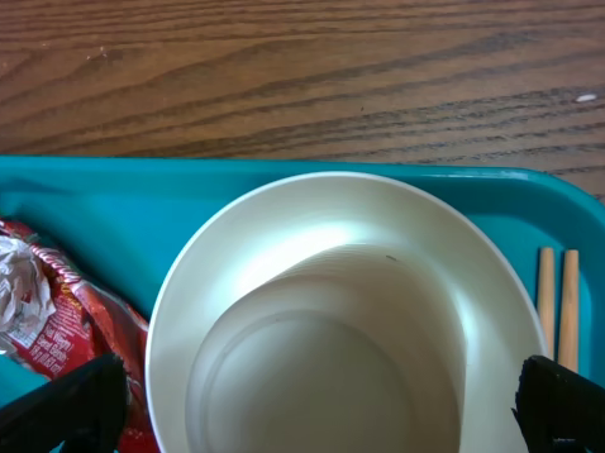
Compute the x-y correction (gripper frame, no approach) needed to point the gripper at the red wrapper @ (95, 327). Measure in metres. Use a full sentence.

To center the red wrapper @ (95, 327) on the tool axis, the gripper moves 0.092m left and 0.035m down.

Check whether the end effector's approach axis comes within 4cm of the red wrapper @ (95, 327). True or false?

false

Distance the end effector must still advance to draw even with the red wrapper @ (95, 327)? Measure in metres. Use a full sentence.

In the pointing direction, the distance still to close between the jaws and the red wrapper @ (95, 327) is 0.061m.

